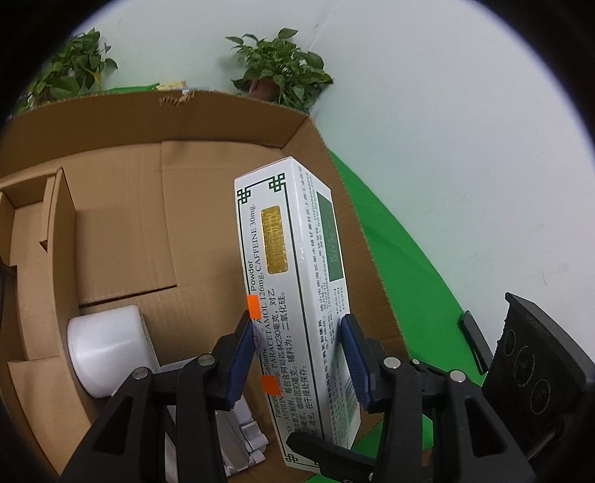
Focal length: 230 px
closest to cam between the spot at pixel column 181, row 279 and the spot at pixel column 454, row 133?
the spot at pixel column 181, row 279
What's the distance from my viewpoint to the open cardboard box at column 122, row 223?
approximately 6.5 in
